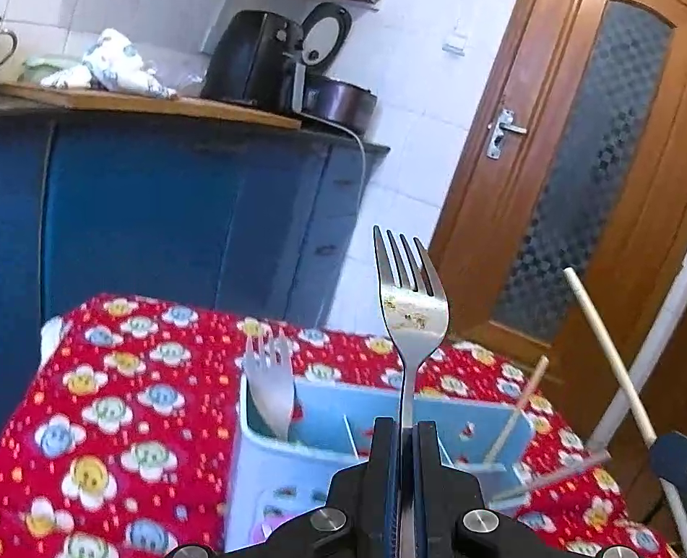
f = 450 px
**Question:** Quick one: depth of the spot at (x=163, y=65)?
**Answer:** 113.8 centimeters

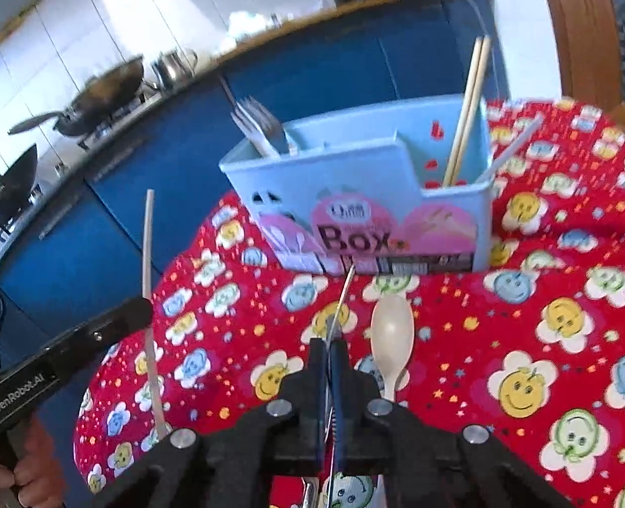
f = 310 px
**Question:** Quick one: depth of the spot at (x=495, y=66)?
**Answer:** 102.5 centimeters

